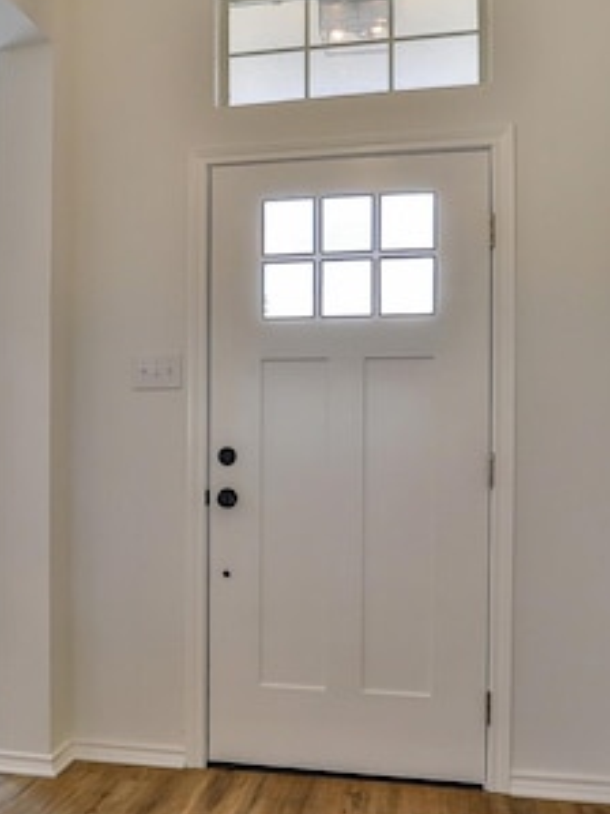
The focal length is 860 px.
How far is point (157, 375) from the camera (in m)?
2.945
